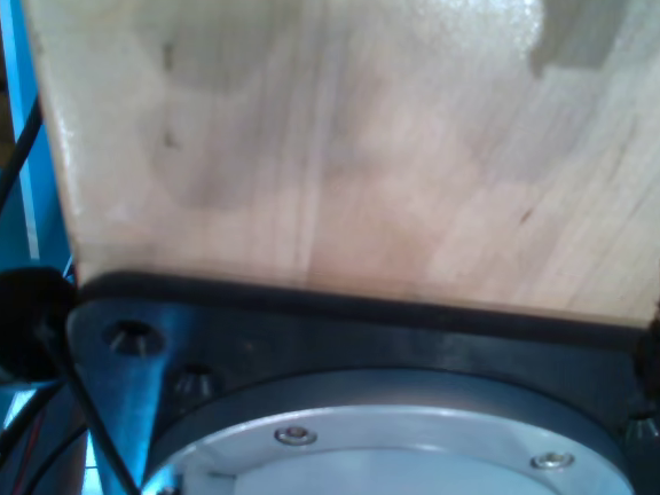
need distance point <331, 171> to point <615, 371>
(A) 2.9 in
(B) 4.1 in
A
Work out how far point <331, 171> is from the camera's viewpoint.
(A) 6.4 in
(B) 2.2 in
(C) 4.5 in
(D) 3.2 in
C
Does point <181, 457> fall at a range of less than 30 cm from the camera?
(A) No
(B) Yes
B
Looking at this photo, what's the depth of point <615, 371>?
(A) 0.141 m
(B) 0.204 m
A
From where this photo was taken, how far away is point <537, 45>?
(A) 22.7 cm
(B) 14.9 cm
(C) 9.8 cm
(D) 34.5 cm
C
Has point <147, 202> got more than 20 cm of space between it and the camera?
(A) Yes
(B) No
B
